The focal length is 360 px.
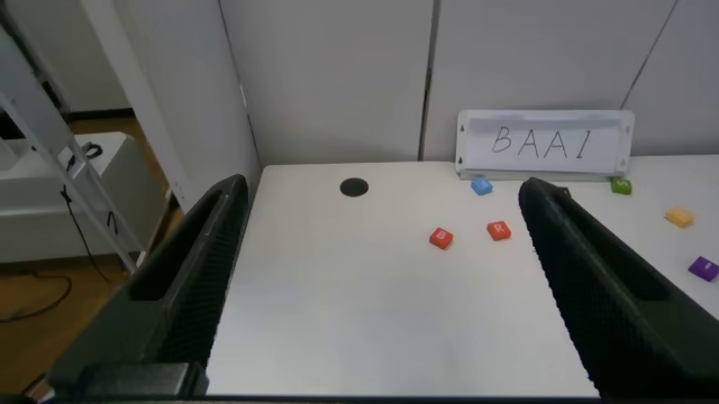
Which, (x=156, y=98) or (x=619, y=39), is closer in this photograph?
(x=156, y=98)

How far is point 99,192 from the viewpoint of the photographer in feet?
4.023

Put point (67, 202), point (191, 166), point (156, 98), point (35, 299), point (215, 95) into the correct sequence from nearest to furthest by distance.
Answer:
point (156, 98)
point (191, 166)
point (215, 95)
point (67, 202)
point (35, 299)

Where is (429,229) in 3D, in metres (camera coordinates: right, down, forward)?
(0.139, 0.052, 0.656)

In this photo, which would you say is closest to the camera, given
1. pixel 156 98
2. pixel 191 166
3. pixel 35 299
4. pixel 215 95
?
pixel 156 98

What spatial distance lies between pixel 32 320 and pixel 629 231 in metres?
1.890

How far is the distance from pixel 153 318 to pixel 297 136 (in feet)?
2.401

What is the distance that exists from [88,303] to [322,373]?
1357mm

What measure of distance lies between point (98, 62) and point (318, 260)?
2.323m

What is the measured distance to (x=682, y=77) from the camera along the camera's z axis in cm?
69.5

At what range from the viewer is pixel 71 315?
135.7 centimetres

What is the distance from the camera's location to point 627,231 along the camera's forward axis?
638 millimetres

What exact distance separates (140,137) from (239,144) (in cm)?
185.8

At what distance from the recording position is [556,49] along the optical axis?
653 mm

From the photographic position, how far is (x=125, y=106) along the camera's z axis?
92.39 inches

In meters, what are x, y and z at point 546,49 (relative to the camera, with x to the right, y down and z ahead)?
(0.352, -0.274, 0.652)

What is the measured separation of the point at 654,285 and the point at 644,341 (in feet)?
0.051

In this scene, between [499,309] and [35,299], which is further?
[35,299]

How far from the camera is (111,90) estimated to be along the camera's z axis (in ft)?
7.467

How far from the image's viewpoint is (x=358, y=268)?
0.598 meters

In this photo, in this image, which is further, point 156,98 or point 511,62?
point 511,62

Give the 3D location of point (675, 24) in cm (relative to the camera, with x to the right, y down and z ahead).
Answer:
(56.5, -31.0, 62.9)

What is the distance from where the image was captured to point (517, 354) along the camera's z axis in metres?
0.487
